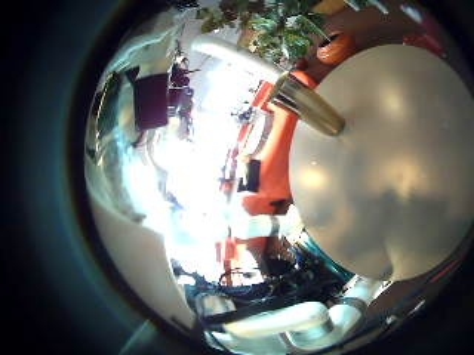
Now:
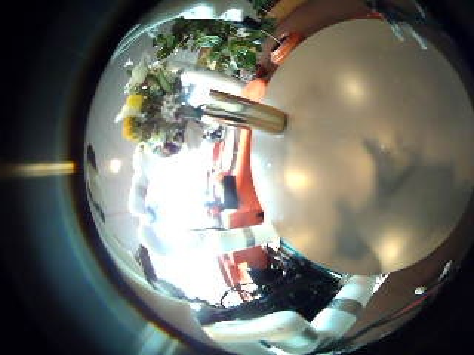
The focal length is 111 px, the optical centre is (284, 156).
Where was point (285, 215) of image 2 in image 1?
[320, 214]
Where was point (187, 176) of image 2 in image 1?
[208, 150]
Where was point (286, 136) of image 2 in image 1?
[338, 141]
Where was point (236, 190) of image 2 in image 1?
[259, 175]
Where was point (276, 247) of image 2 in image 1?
[293, 240]
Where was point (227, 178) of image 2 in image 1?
[253, 162]
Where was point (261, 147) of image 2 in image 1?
[308, 144]
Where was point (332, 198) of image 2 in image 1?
[372, 209]
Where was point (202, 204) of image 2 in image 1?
[214, 178]
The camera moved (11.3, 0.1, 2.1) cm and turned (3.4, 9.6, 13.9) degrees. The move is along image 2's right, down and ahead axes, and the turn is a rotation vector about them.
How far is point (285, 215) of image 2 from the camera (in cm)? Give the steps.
Match in image 1: (320, 214)
Lens distortion: too large to triangulate
Depth ≈ 35.3 cm
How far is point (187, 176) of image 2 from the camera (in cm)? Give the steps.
Match in image 1: (208, 150)
Lens distortion: too large to triangulate
Depth ≈ 376.3 cm
